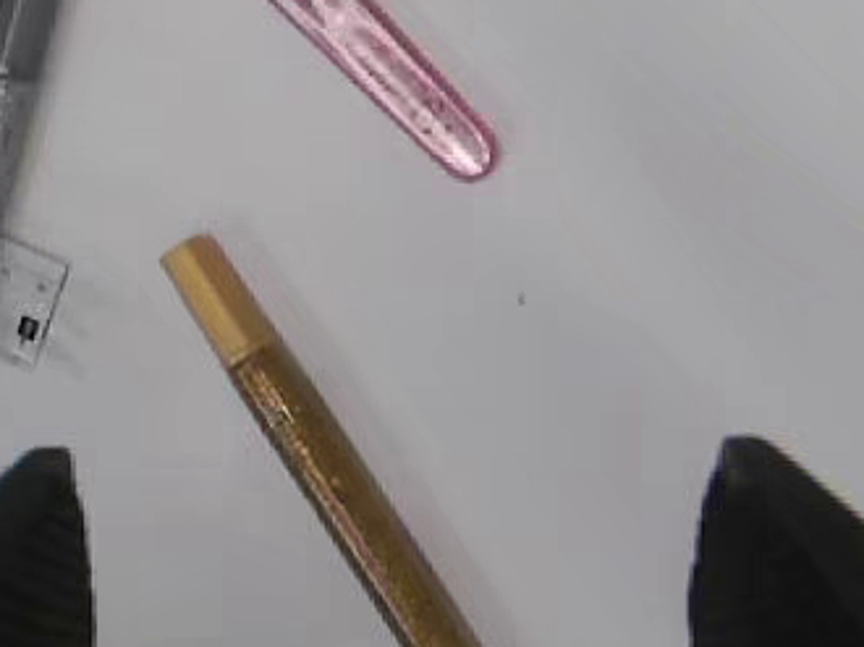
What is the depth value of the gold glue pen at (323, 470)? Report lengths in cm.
30.6 cm
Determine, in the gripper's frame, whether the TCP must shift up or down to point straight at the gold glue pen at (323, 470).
down
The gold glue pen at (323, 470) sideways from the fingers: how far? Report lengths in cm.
1.2 cm left
